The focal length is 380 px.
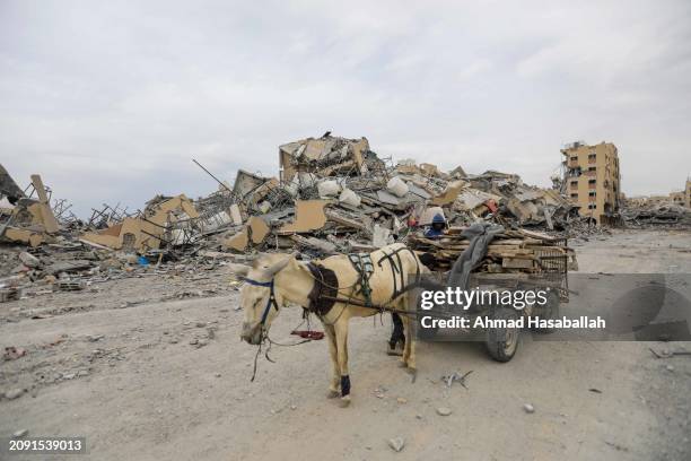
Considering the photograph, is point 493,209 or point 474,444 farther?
point 493,209

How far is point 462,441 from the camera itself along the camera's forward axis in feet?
12.1

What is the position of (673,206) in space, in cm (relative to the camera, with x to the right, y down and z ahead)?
(3647, -270, 4203)

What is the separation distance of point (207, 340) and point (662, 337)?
300 inches

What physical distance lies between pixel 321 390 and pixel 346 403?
1.77 ft

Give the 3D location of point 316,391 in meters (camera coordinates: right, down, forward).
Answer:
(-0.36, 2.03, 4.76)

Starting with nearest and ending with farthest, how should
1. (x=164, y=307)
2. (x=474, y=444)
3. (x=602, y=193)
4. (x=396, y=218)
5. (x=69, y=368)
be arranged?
(x=474, y=444), (x=69, y=368), (x=164, y=307), (x=396, y=218), (x=602, y=193)

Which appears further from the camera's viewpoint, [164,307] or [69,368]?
[164,307]

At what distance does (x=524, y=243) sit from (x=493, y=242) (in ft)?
1.40

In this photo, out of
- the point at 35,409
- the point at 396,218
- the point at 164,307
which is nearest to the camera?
the point at 35,409

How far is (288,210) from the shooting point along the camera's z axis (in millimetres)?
19953

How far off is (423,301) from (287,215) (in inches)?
584

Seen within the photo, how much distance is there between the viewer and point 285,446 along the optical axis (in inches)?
145

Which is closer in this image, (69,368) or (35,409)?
(35,409)

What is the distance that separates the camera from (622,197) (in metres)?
65.7

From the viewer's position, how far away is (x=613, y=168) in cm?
5294

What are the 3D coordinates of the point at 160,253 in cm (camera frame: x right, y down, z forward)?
(-787, 99, 1611)

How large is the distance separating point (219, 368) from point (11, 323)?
5.59 m

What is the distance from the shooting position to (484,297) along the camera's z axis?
5.30 metres

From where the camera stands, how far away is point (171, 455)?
3.59 meters

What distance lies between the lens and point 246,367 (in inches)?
216

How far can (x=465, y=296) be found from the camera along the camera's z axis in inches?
205

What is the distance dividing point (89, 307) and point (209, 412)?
6713 mm
